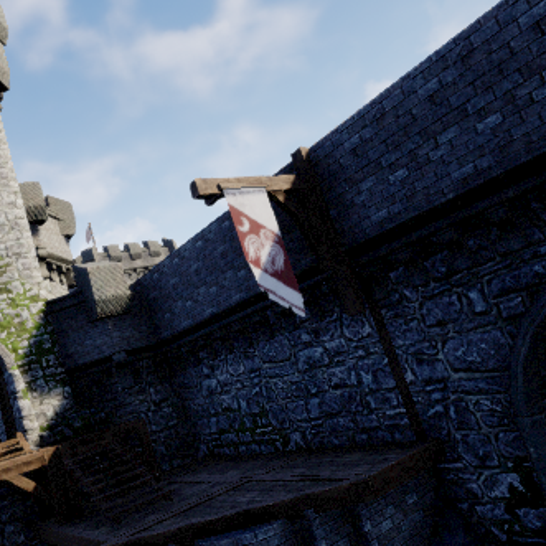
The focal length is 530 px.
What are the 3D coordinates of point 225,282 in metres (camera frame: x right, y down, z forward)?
(-1.48, 0.32, 15.53)

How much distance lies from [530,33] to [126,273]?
5126cm

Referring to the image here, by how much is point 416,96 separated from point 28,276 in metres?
13.9

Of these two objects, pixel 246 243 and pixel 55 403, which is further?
pixel 55 403

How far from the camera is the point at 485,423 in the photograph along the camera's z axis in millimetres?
10983

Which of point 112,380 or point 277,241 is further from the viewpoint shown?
point 112,380

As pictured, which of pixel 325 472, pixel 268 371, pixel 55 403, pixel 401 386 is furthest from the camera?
pixel 55 403

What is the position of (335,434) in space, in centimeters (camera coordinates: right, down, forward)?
(153, 418, 1381)

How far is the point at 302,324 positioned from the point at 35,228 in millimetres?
15056

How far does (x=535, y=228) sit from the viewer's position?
32.6ft

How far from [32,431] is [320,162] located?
1226 cm

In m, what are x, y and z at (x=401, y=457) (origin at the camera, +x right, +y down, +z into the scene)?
(2.46, 3.68, 10.82)

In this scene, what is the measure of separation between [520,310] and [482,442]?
2805 millimetres

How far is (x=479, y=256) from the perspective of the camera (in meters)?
10.7

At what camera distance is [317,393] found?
1409cm

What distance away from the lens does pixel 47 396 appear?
55.5ft

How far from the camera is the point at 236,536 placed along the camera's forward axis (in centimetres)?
956

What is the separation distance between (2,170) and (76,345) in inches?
282

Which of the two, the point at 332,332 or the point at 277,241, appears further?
the point at 332,332

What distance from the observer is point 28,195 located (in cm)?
2262

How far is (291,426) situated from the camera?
15.0m

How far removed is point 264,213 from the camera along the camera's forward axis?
10.9 meters

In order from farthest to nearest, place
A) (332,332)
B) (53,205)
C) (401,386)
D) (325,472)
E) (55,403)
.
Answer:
(53,205) → (55,403) → (332,332) → (401,386) → (325,472)
